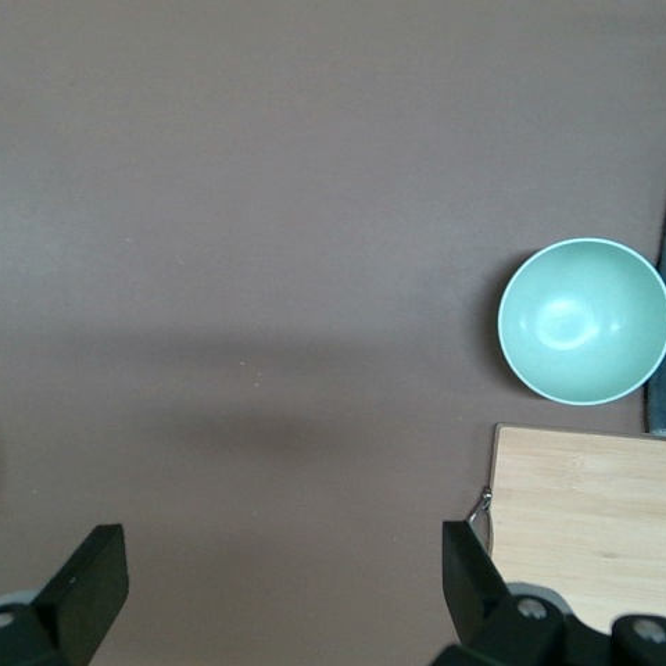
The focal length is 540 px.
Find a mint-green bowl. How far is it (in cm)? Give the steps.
Position in the image: (584, 325)
Edges: (585, 237), (585, 404)
Apparent size = 404 − 237 = 167 px
Real size ≈ 13.4 cm
Distance from the camera = focal length × real size / apparent size = 540 × 13.4 / 167 = 43.3 cm
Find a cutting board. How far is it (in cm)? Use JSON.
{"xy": [605, 521], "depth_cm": 47.0}
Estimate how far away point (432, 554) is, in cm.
50.3
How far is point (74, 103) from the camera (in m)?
0.516
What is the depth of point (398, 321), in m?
0.493
